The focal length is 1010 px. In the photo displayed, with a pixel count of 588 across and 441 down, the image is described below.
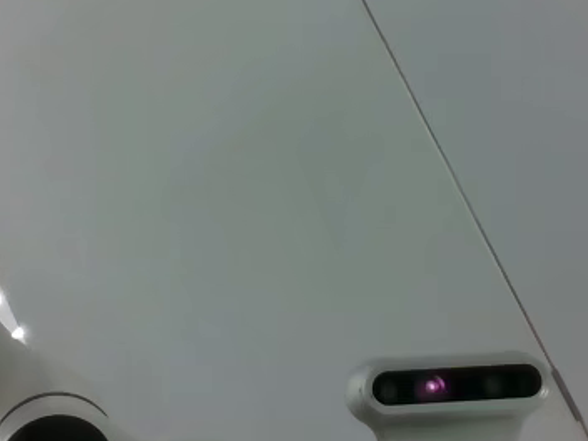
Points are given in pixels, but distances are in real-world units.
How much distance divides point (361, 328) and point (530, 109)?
23.7cm

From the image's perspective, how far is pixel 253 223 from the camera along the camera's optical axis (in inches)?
34.94

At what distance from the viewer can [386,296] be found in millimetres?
869

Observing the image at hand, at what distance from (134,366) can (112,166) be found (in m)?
0.180

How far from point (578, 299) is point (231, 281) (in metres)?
0.296

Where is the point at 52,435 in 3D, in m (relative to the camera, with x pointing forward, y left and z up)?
(0.503, 0.120, -0.107)

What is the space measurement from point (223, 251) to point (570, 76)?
335 millimetres

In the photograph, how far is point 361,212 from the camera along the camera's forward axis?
0.878m

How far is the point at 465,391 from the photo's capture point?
54.9 cm

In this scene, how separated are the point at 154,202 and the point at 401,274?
0.228 meters

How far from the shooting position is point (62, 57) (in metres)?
0.920

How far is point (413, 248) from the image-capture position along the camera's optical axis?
2.856 ft

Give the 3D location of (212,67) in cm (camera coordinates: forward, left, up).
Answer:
(90.5, 7.2, 13.7)

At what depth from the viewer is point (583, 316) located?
33.46 inches

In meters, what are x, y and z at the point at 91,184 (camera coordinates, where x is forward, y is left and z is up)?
(0.907, 0.182, 0.032)

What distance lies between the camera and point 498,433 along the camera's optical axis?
1.849ft

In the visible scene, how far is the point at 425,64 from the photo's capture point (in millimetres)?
886

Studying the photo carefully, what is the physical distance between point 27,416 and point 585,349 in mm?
508
